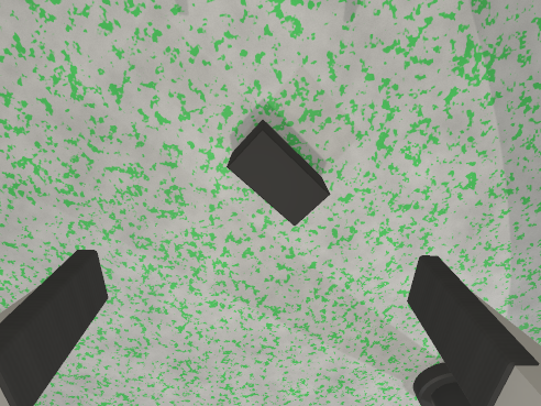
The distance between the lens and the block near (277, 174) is 26.0 cm.
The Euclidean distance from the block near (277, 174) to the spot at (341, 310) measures 22.4 cm.
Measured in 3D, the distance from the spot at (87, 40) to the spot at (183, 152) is 11.8 cm.
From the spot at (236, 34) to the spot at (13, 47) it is 19.0 cm.
